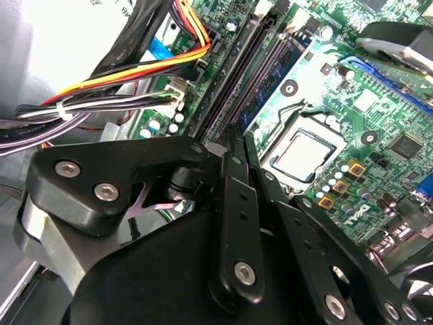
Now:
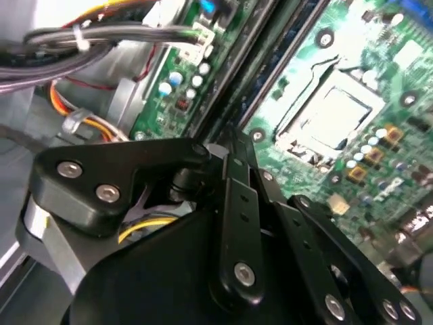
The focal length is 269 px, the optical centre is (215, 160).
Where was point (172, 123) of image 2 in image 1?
hidden
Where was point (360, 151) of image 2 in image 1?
[327, 183]
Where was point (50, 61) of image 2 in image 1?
[39, 130]
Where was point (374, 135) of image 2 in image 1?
[339, 169]
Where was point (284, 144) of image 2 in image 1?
hidden
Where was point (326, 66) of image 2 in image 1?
[291, 111]
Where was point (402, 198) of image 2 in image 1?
[370, 222]
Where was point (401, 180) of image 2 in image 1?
[368, 206]
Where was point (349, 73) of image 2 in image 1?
[313, 117]
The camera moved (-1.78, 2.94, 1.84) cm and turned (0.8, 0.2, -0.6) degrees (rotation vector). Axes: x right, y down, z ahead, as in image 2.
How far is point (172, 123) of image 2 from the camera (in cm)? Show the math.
Match in image 1: hidden, so can't triangulate
Estimated depth ≈ 19.1 cm
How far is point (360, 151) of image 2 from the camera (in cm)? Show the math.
Match in image 1: (327, 183)
Lens distortion: small
Without the rotation = (327, 183) rotated by (-0.8, -0.2, 0.6) degrees = (326, 188)
Parallax in y = 188 − 151 = 37 px
Pixels from centre = 188 − 160 = 28 px
Depth = (focal length × move down − pixels from centre × move ahead) / parallax = (269 × 2.94 − 28 × 1.84) / 37 = (790.86 − 51.52) / 37 = 739.34 / 37 = 20.0 cm
